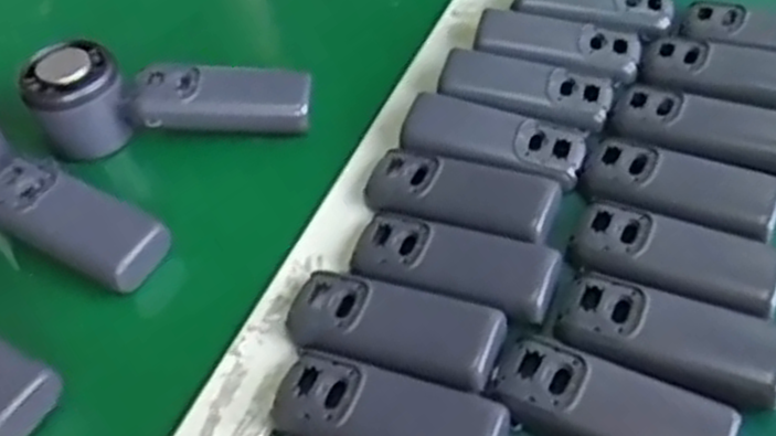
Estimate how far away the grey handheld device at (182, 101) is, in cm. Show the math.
Endpoints: (22, 99), (309, 99)
Actual size ~ 17.2 cm
Apparent size = 309 - 22 = 287 px
Focal length ~ 850 px
Distance from the camera = focal length * actual size / apparent size = 850 * 17.2 / 287 = 50.9 cm
